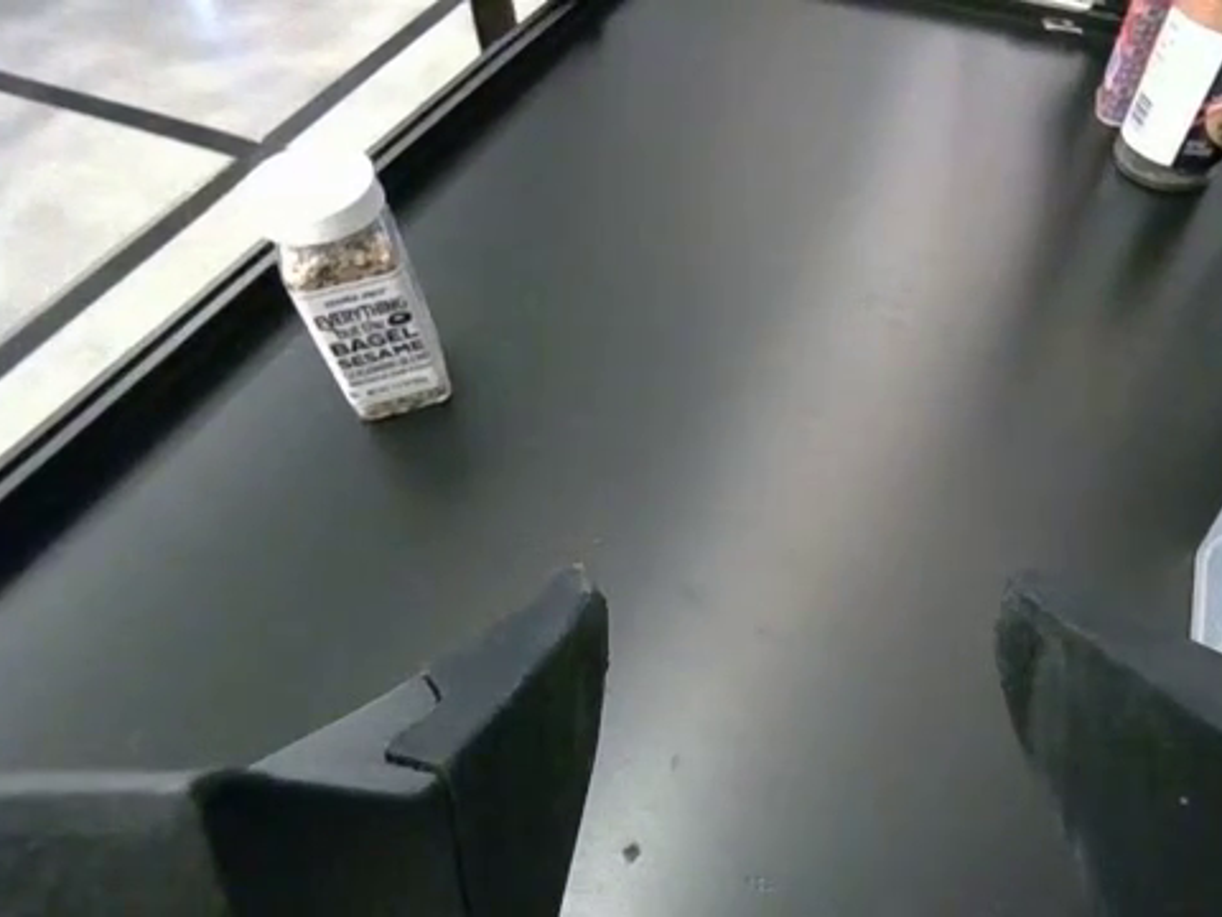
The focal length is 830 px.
the white-capped jar at (316, 189) width, estimated (millimetres) ... 44
the white-capped jar at (316, 189) overall length (millimetres) ... 111
the white-capped jar at (316, 189) z-depth (millimetres) ... 294
